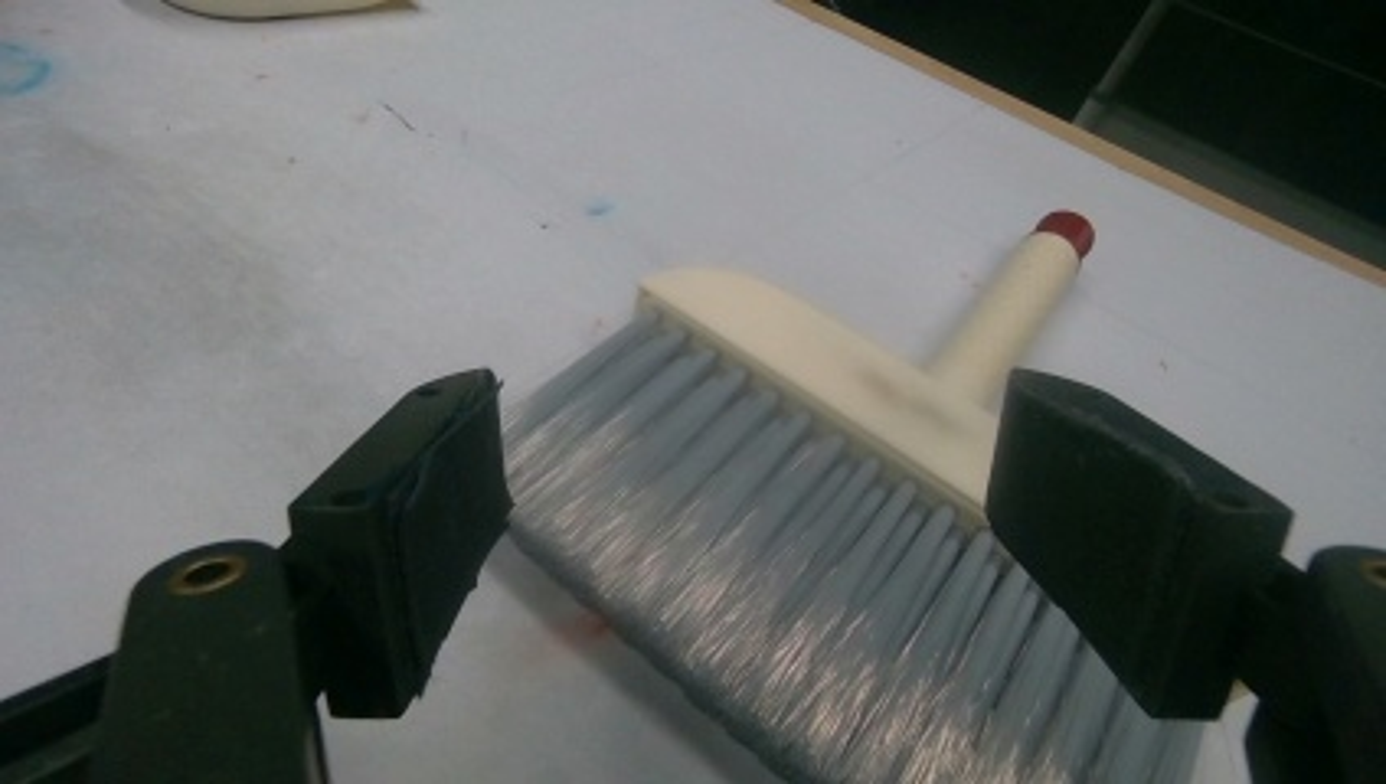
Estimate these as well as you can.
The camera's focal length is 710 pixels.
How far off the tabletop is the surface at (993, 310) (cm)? It's 2 centimetres up.
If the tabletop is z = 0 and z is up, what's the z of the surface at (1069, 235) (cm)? Its height is 2 centimetres.
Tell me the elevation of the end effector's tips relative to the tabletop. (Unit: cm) The drop is 6 centimetres.
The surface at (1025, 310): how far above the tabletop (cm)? It's 2 centimetres up.
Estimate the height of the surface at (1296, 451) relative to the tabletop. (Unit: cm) Its height is 0 centimetres.
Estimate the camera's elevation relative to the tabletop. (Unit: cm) The camera is at 14 centimetres.
